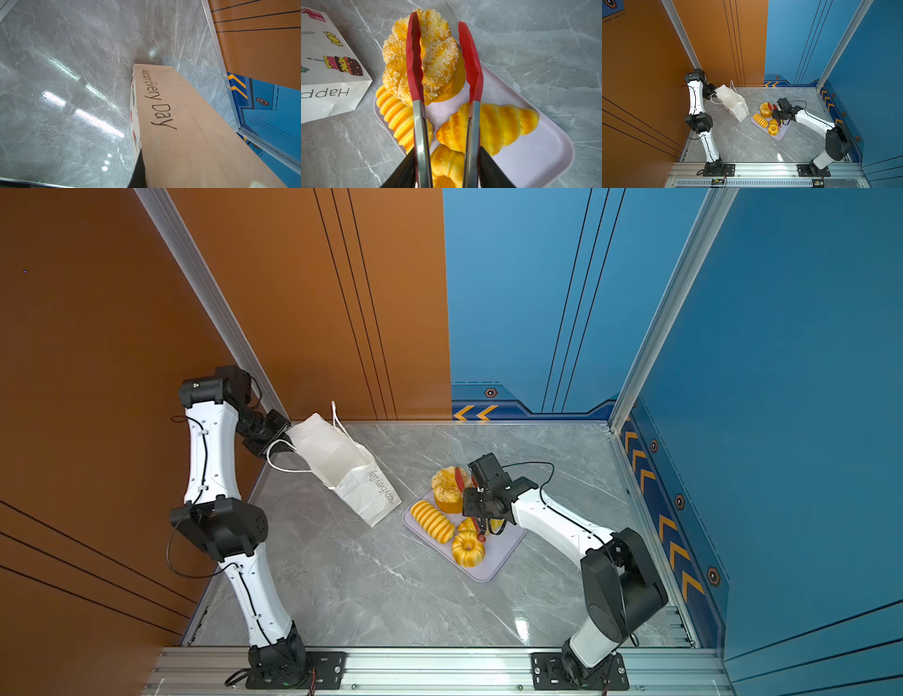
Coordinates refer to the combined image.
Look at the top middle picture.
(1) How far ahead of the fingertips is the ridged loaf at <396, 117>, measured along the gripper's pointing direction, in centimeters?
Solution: ~8.2 cm
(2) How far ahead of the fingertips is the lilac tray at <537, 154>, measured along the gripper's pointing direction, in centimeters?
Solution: ~4.1 cm
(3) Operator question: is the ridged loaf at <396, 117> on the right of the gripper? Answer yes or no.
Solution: no
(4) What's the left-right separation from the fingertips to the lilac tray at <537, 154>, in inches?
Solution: right 5.2 in
